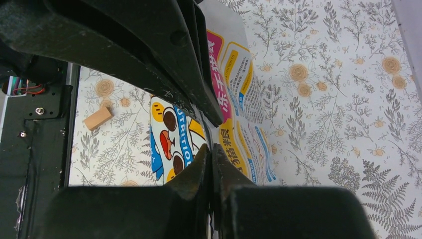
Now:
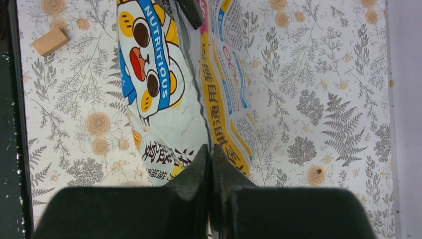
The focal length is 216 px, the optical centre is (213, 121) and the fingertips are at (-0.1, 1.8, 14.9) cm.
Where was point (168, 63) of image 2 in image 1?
[192, 149]
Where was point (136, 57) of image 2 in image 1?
[165, 138]
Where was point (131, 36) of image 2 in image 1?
[161, 121]
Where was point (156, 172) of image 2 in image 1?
out of view
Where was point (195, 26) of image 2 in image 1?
[216, 125]
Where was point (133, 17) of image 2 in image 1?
[163, 107]
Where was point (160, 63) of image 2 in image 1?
[185, 148]
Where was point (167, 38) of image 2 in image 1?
[190, 127]
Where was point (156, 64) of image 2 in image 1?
[180, 148]
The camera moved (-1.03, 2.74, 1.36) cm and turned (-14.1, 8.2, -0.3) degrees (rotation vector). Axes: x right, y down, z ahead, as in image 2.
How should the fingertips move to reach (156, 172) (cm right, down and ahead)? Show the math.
Same point in image 1: out of view, so can't triangulate
Depth by eye ~ 21.6 cm
Right of the camera = (x - centre x) * depth / focal length = (156 - 213) * 21.6 / 216 = -5.7 cm
Down from the camera = (y - centre y) * depth / focal length = (172 - 121) * 21.6 / 216 = 5.1 cm
From the fingertips = (right, down, depth) - fingertips = (-5.7, 5.1, 21.6) - (-0.1, 1.8, 14.9) = (-5.6, 3.3, 6.7) cm
Between the fingers? no
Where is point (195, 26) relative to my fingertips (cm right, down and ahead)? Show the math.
Same point in image 1: (216, 125)
Lens distortion: small
With the camera's turn undone = (216, 125) rotated by (14.1, -8.2, 0.3) degrees = (185, 71)
Shift in y = 71 - 26 = 45 px
Pixels from centre = 71 - 121 = -50 px
Depth = (focal length * move down - pixels from centre * move ahead) / shift = (216 * 2.74 - (-50) * 1.36) / 45 = (591.84 - (-68)) / 45 = 659.84 / 45 = 14.7 cm
Right of the camera = (x - centre x) * depth / focal length = (195 - 213) * 14.7 / 216 = -1.2 cm
Down from the camera = (y - centre y) * depth / focal length = (26 - 121) * 14.7 / 216 = -6.5 cm
From the fingertips = (right, down, depth) - fingertips = (-1.2, -6.5, 14.7) - (-0.1, 1.8, 14.9) = (-1.1, -8.3, -0.2) cm
Between the fingers? no
